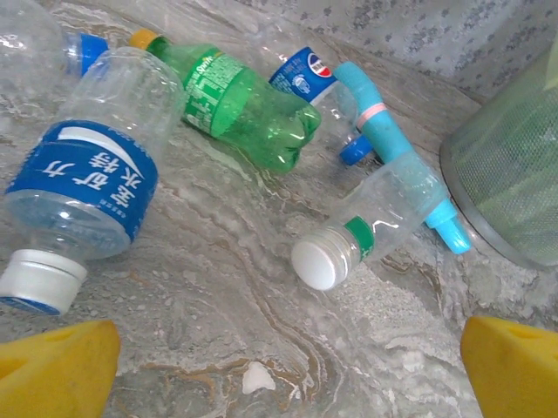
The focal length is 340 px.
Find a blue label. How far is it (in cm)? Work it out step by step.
Position in the image: (302, 76)
Opposite edges: (287, 62), (320, 98)
Apparent span = sqrt((320 - 287)**2 + (98 - 62)**2) = 49 px
Actual span ~ 4.3 cm
Depth = focal length * actual span / apparent span = 340 * 4.3 / 49 = 29.8 cm
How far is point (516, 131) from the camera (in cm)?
34.8
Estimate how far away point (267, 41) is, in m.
0.303
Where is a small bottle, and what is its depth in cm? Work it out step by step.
Position in the image: (370, 222)
Opposite edges: (343, 199), (391, 251)
Apparent span = sqrt((391 - 343)**2 + (251 - 199)**2) = 71 px
Actual span ~ 5.4 cm
Depth = focal length * actual span / apparent span = 340 * 5.4 / 71 = 25.9 cm
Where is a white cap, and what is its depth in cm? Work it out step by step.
Position in the image: (41, 282)
Opposite edges: (32, 311), (50, 252)
Apparent span = sqrt((50 - 32)**2 + (311 - 252)**2) = 62 px
Actual span ~ 2.7 cm
Depth = focal length * actual span / apparent span = 340 * 2.7 / 62 = 14.8 cm
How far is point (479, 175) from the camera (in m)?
0.383
